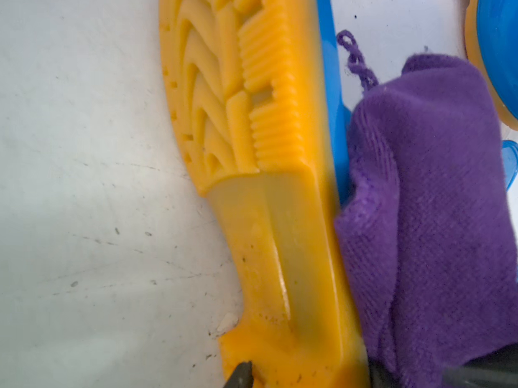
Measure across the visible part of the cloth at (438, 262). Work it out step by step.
Real size ~ 4.6 cm
Opposite edges: (348, 276), (516, 251)
Size in pixels = sqrt((516 - 348)**2 + (276 - 251)**2) = 170 px
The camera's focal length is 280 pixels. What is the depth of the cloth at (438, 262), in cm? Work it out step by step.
Depth = focal length * real size / size in pixels = 280 * 4.6 / 170 = 7.6 cm
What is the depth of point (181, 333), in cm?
11.3
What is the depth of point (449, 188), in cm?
7.8
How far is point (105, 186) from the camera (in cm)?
10.4
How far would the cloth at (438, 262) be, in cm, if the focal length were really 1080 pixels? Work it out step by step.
Depth = focal length * real size / size in pixels = 1080 * 4.6 / 170 = 29.2 cm
